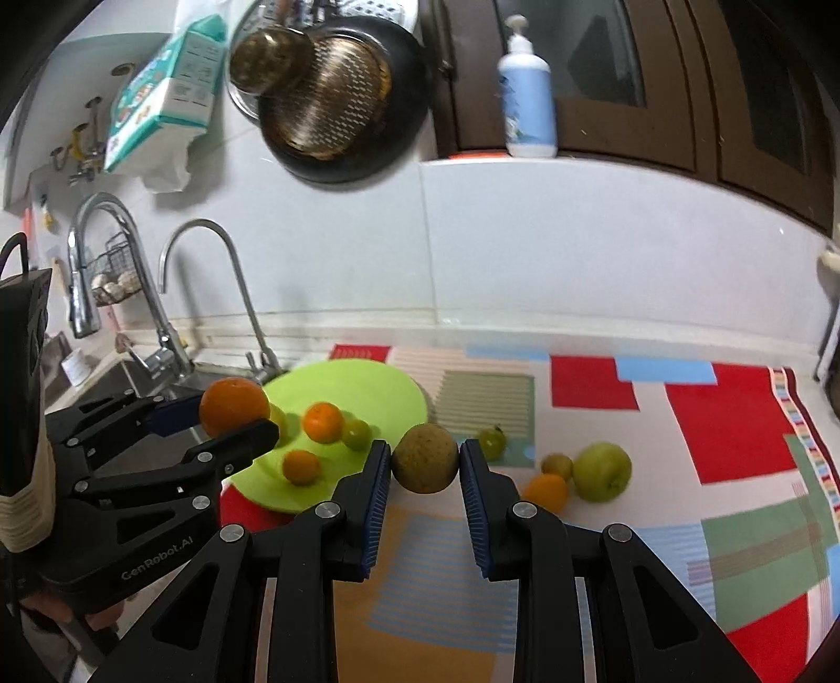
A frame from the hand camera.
[request] In normalised coordinates running from -1 at the right edge to +1 at the left edge, is the green apple's horizontal coordinate negative or positive?
A: negative B: positive
[reply] A: negative
[request] If a detector's box slid from the round brownish-yellow fruit at [426, 458] onto the green apple by mistake, did it slide left or right?
A: right B: left
[reply] A: right
[request] On the horizontal interval spanning the centers of the small brownish fruit at [557, 464] and the round brownish-yellow fruit at [426, 458], which end, right or left, is the small brownish fruit at [557, 464] at?
A: right B: left
[reply] A: right
[request] Does the left side of the frame lie nearer to the small brownish fruit at [557, 464] than the right side does?
A: yes B: no
[reply] B: no
